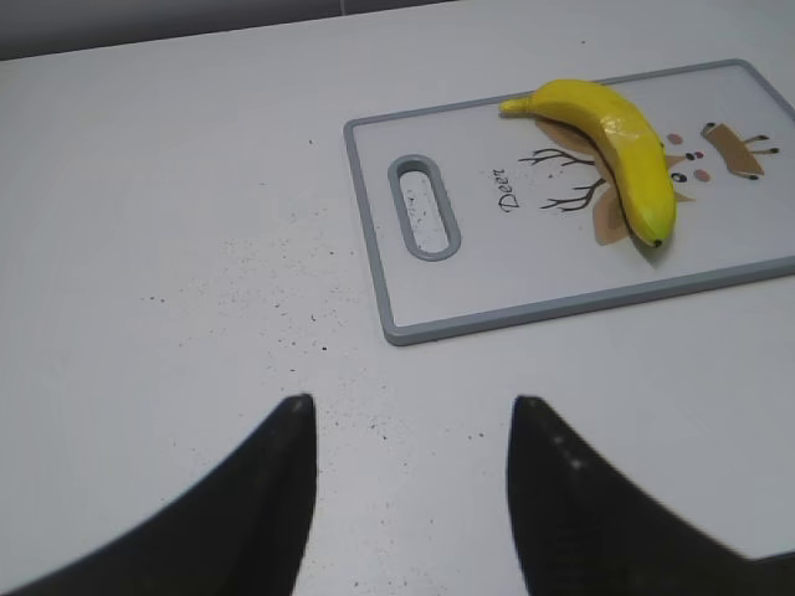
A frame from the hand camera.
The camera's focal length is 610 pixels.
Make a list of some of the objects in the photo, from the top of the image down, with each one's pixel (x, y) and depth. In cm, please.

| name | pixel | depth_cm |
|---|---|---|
| yellow banana | [634, 152] | 43.0 |
| white cutting board | [540, 239] | 43.2 |

